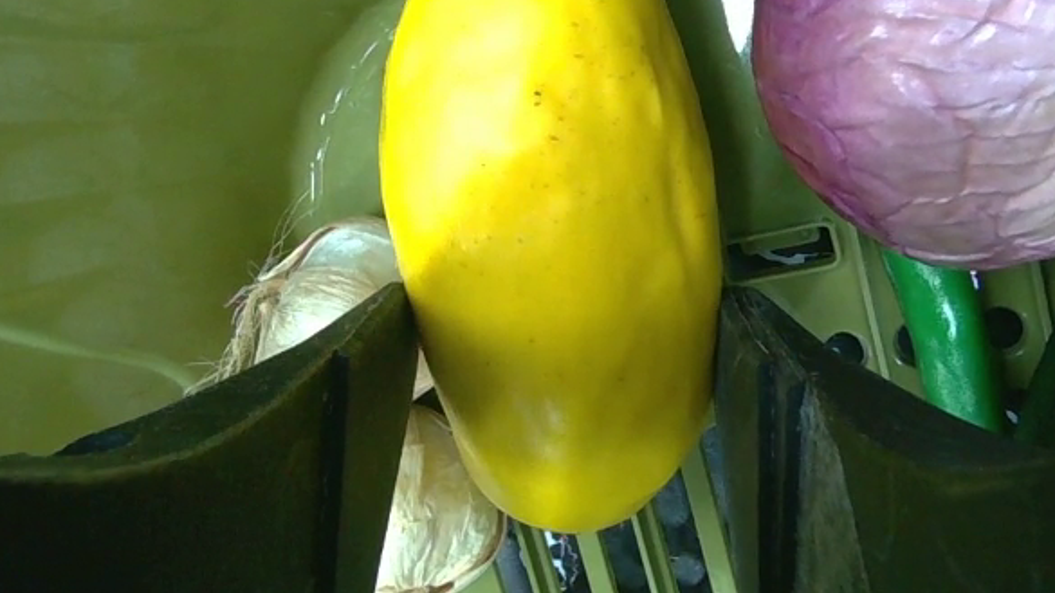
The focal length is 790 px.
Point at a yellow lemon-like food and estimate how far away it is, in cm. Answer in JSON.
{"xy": [549, 181], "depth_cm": 11.3}
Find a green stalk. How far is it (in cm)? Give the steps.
Location: (936, 289)
Edge pixels: (915, 350), (984, 328)
Span in pixels = sqrt((984 - 915)**2 + (350 - 328)**2) = 72 px
True span ~ 1.3 cm
Depth = focal length * true span / span in pixels = 790 * 1.3 / 72 = 14.3 cm
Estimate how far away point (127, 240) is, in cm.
15.5
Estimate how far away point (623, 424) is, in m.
0.127
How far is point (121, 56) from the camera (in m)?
0.137
